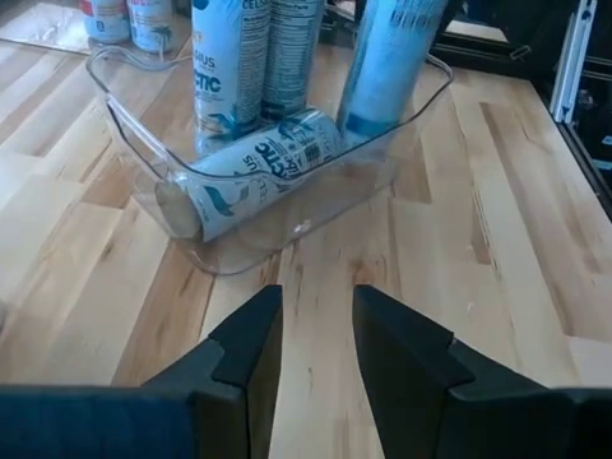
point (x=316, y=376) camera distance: 27 centimeters
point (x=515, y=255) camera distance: 37 centimeters
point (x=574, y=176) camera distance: 47 centimeters
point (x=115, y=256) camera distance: 30 centimeters
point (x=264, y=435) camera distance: 8 centimeters
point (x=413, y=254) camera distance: 35 centimeters
